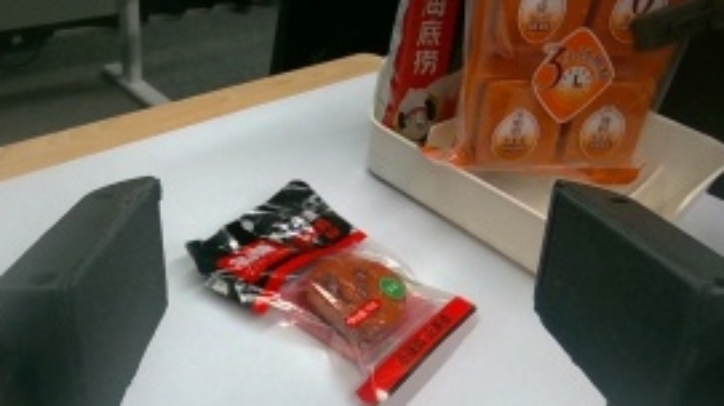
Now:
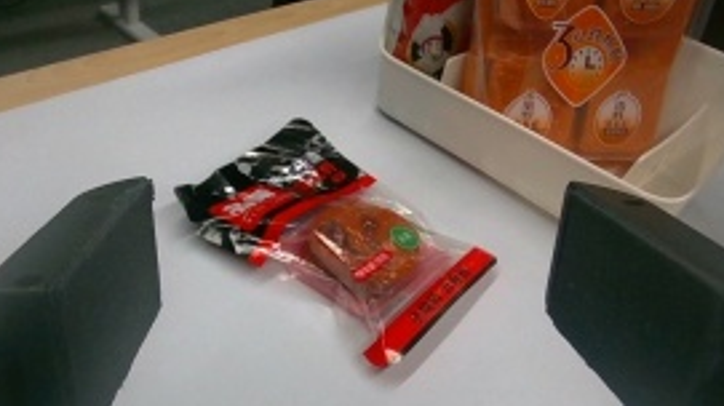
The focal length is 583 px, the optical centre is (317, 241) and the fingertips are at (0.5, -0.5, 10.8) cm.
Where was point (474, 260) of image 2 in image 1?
[455, 308]
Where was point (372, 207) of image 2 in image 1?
[363, 260]
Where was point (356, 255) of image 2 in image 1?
[349, 303]
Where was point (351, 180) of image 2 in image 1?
[344, 236]
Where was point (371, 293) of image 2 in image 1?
[362, 338]
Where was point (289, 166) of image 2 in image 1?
[288, 224]
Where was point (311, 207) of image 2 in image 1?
[308, 260]
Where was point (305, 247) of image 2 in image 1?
[303, 296]
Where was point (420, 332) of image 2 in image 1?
[407, 373]
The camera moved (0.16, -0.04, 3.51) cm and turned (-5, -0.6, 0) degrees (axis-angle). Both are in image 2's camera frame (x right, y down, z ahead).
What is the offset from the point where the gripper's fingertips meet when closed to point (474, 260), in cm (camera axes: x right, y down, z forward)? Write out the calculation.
Same point in image 1: (455, 308)
Lens distortion: small
With the camera's turn undone = (455, 308) rotated by (5, 0.6, 0) degrees = (461, 257)
Disparity in x = 461 − 474 = -13 px
Pixels from centre = 461 − 317 = 144 px
Depth = (focal length × move right − pixels from centre × move ahead) ÷ disparity = (583 × 0.16 − 144 × 3.51) ÷ (-13) = (93.28 − 505.44) ÷ (-13) = -412.16 ÷ (-13) = 31.7 cm
Right of the camera = (x − centre x) × depth ÷ focal length = (474 − 317) × 31.7 ÷ 583 = 8.5 cm
Down from the camera = (y − centre y) × depth ÷ focal length = (260 − 241) × 31.7 ÷ 583 = 1.0 cm
From the fingertips = (right, down, depth) − fingertips = (8.5, 1.0, 31.7) − (0.5, -0.5, 10.8) = (8.0, 1.5, 20.9) cm
Is that point where the fingertips would close? no
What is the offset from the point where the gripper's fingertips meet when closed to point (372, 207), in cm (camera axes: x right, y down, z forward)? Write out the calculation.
Same point in image 1: (363, 260)
Lens distortion: small
With the camera's turn undone = (363, 260) rotated by (5, 0.6, 0) degrees = (369, 209)
Disparity in x = 369 − 372 = -3 px, too small to triangulate
Estimated depth ≈ 32.8 cm
Right of the camera = (x − centre x) × depth ÷ focal length = (372 − 317) × 32.8 ÷ 583 = 3.1 cm
Down from the camera = (y − centre y) × depth ÷ focal length = (207 − 241) × 32.8 ÷ 583 = -1.9 cm
From the fingertips = (right, down, depth) − fingertips = (3.1, -1.9, 32.8) − (0.5, -0.5, 10.8) = (2.6, -1.4, 22.0) cm
Is that point where the fingertips would close? no
